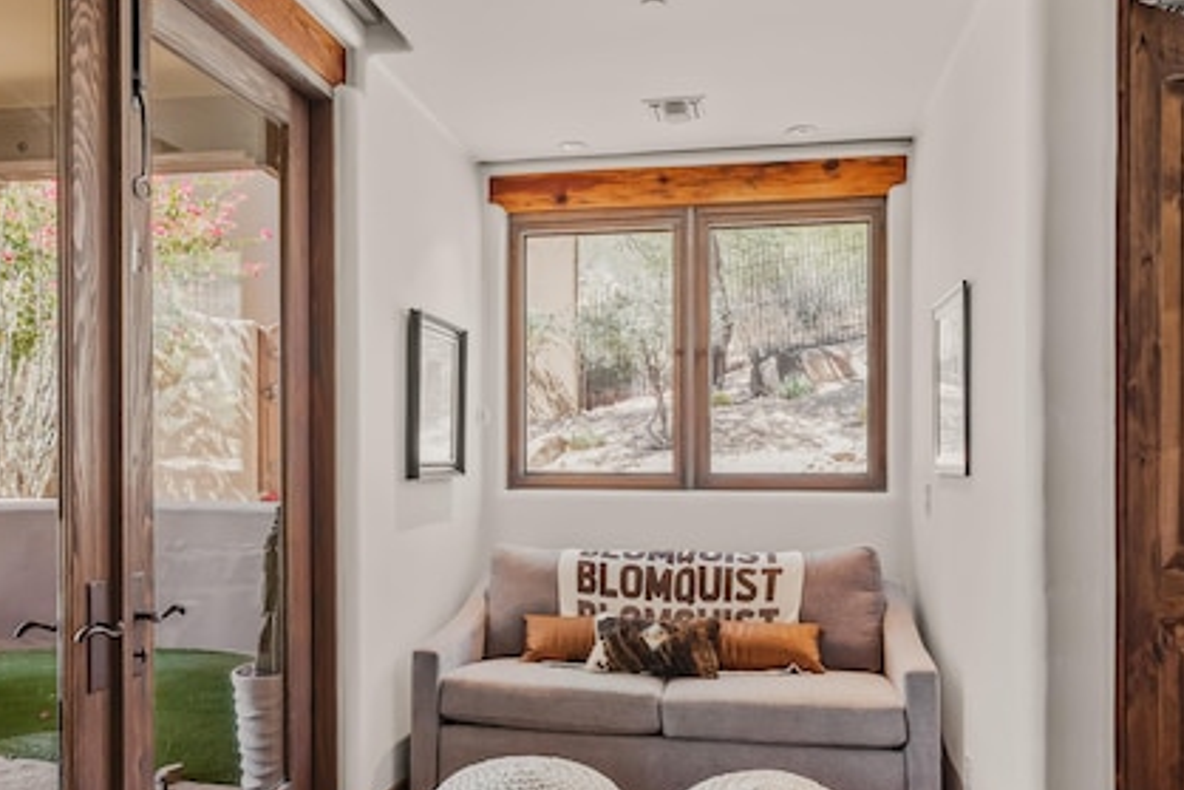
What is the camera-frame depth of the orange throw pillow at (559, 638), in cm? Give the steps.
Edge pixels: (524, 637), (595, 639)
Physical span across the view ≈ 28.6 cm
Span in pixels = √((595 − 524)² + (639 − 637)²) = 71 px
Focal length ≈ 910 px
Distance = focal length × physical span ÷ span in pixels = 910 × 28.6 ÷ 71 = 366.6 cm
